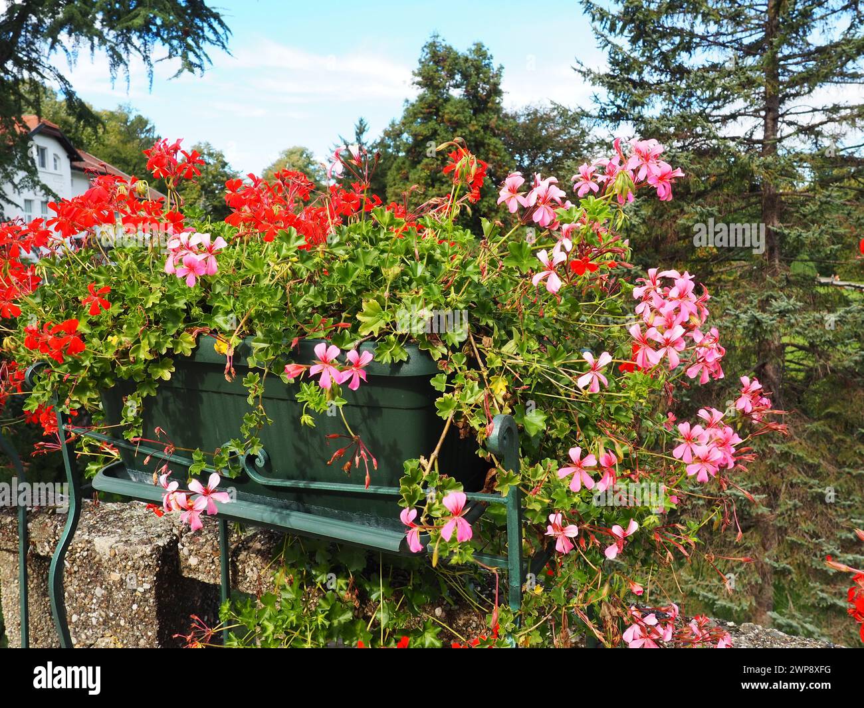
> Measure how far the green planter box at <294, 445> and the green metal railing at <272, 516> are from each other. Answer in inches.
Looks like 4 inches.
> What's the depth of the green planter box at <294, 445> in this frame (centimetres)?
124 centimetres from the camera.
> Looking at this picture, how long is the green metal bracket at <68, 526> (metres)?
Roughly 0.43 metres at its longest.
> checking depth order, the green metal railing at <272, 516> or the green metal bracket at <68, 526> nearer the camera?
The green metal railing is in front.
